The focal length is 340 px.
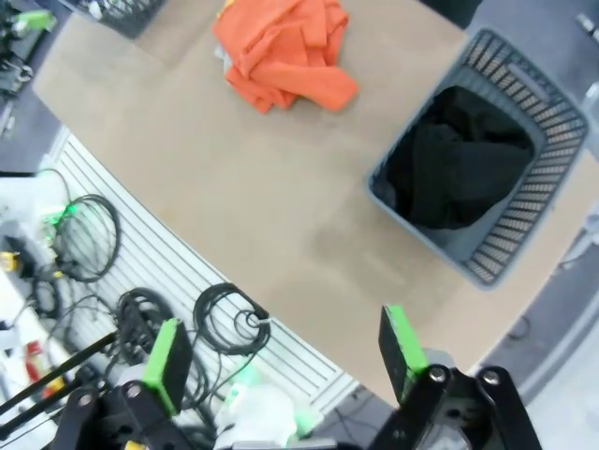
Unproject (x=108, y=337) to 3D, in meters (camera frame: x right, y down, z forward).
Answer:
(-0.471, 0.255, 0.718)

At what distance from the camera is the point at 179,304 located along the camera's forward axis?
767 mm

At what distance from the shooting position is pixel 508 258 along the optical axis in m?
0.390

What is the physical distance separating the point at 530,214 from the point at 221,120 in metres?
0.510

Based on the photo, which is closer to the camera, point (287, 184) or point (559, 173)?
point (559, 173)

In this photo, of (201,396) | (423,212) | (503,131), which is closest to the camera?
(503,131)

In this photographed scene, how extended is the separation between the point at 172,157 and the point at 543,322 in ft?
5.540

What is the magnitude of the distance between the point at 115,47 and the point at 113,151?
238 mm

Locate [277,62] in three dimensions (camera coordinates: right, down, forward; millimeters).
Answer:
(-32, -242, 441)

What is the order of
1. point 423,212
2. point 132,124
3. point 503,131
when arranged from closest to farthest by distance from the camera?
point 503,131 → point 423,212 → point 132,124

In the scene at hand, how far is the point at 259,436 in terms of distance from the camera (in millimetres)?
570

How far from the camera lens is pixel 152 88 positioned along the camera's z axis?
572mm

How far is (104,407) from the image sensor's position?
87 mm

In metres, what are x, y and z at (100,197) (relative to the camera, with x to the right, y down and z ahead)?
(-0.512, -0.093, 0.769)

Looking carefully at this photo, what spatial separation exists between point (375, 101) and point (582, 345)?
5.677 feet

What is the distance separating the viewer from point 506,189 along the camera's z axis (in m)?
0.377

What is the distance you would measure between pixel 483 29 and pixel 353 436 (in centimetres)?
176.1

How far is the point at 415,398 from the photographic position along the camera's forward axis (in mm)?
83

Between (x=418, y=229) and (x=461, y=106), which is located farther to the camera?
(x=418, y=229)

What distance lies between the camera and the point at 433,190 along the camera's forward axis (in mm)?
403

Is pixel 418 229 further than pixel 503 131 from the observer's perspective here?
Yes

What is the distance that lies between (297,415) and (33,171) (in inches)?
84.39

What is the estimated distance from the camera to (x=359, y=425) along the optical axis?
1515mm
